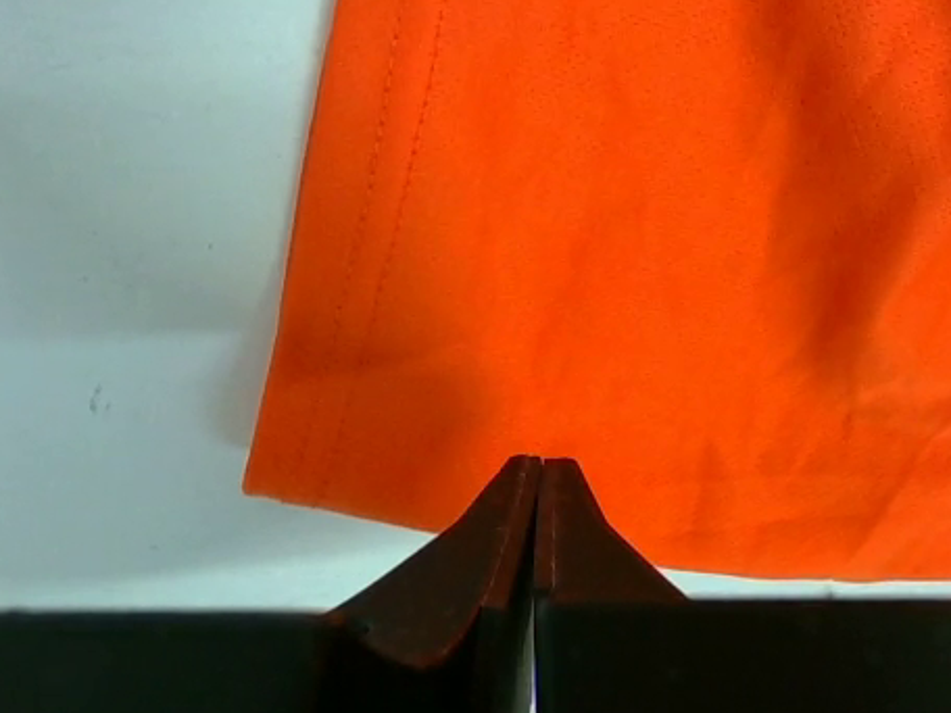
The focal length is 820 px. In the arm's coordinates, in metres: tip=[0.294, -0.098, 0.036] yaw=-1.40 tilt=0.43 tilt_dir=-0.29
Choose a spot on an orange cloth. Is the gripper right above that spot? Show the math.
Orange cloth: pixel (791, 201)
Going straight down, the gripper lands at: (515, 385)
Offset right in the picture ≈ 0.056 m
Offset up in the picture ≈ 0.039 m
Picture right, in the arm's axes = (cos(yaw), sin(yaw)) = (cos(-1.40), sin(-1.40)) = (0.170, -0.985)
Picture up, in the arm's axes = (-sin(yaw), cos(yaw)) = (0.985, 0.170)
Move = offset right · picture right + offset up · picture up = 0.056 · (0.170, -0.985) + 0.039 · (0.985, 0.170) = (0.048, -0.049) m
Target = tip + move = (0.294, -0.098) + (0.048, -0.049) = (0.342, -0.147) m
Length of the move = √(0.048² + (-0.049)²) = 0.069 m
Lined up (within 0.02 m)? 0.069 ≥ 0.02, so no
